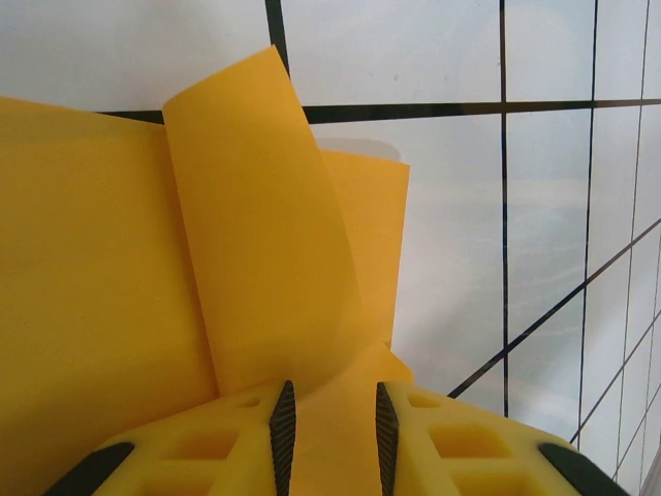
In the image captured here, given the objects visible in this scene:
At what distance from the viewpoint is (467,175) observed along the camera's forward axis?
140 millimetres

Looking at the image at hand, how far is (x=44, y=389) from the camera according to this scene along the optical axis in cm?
6.4

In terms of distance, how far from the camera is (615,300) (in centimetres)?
28.5

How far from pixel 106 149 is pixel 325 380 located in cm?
6.9

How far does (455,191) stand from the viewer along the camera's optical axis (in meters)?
0.136

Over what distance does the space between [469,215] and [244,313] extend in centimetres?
9.4

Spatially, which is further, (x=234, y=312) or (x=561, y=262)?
(x=561, y=262)

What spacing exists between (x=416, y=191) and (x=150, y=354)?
8.4cm

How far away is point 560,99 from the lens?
0.610 ft

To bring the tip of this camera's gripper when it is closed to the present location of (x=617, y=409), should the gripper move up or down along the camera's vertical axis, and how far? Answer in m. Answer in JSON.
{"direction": "down", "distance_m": 0.094}

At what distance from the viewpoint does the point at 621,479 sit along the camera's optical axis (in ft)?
1.190

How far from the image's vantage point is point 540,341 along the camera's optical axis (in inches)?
7.92

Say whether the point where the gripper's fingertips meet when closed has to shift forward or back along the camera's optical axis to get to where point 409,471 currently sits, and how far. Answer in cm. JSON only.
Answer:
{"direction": "back", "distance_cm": 3.4}

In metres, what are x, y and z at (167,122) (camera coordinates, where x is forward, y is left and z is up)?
(0.070, 0.028, 0.022)

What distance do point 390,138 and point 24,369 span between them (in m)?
0.095

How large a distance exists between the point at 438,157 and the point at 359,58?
4.2 cm

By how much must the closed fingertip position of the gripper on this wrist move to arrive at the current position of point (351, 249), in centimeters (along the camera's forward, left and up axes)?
(0.8, -0.4, 3.4)

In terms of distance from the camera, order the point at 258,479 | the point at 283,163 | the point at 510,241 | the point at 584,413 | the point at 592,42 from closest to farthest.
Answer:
the point at 258,479, the point at 283,163, the point at 510,241, the point at 592,42, the point at 584,413

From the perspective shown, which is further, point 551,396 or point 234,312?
point 551,396

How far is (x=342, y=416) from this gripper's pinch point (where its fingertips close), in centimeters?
1.6

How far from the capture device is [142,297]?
0.239ft

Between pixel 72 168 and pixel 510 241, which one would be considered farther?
pixel 510 241

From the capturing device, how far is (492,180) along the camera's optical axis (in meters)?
0.151

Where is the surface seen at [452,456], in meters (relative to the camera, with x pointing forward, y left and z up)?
(0.071, -0.022, -0.036)

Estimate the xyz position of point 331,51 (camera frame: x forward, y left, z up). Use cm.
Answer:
(9.5, -0.1, 4.7)

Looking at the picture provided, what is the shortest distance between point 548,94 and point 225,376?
0.177 metres

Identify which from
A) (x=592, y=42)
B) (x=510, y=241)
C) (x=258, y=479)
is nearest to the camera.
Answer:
(x=258, y=479)
